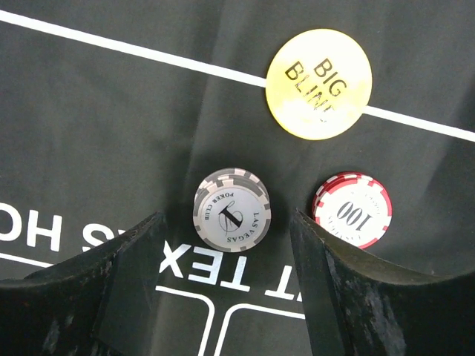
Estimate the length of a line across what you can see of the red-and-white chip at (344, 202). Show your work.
True size ~ 4.1 cm
Edge pixels: (319, 190), (388, 224)
Size in pixels = sqrt((388 - 319)**2 + (224 - 190)**2) = 77 px
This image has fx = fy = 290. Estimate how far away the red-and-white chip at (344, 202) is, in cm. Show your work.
Distance = focal length * true size / size in pixels = 290 * 4.1 / 77 = 15.4 cm
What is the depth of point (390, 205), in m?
0.15
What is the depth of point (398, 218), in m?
0.16
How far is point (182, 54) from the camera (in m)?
0.14
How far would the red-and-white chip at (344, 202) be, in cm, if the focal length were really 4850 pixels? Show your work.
Distance = focal length * true size / size in pixels = 4850 * 4.1 / 77 = 258.2 cm
